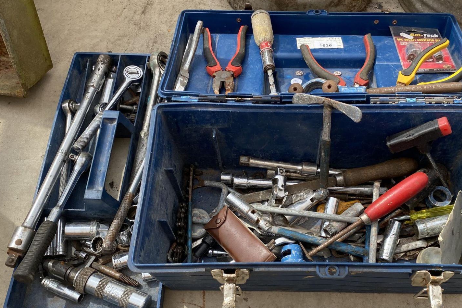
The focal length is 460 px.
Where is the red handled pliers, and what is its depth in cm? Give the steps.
Location: (338, 79)
Endpoints: (307, 66), (373, 63)
Span in pixels = sqrt((373 - 307)**2 + (66 - 63)**2) = 66 px
True span ~ 9.9 cm
Distance from the camera = focal length * true span / span in pixels = 460 * 9.9 / 66 = 69.0 cm
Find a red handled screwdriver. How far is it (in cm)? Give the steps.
Location: (383, 205)
Endpoints: (309, 255), (428, 175)
Span in pixels = sqrt((428 - 309)**2 + (255 - 175)**2) = 143 px
True span ~ 18.9 cm
Distance from the camera = focal length * true span / span in pixels = 460 * 18.9 / 143 = 60.8 cm
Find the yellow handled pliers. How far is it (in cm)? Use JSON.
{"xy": [425, 56], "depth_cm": 68.2}
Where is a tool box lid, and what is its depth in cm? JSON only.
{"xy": [325, 50], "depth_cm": 72.1}
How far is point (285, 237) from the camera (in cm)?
63.2
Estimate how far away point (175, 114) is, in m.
0.639
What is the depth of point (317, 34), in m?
0.750
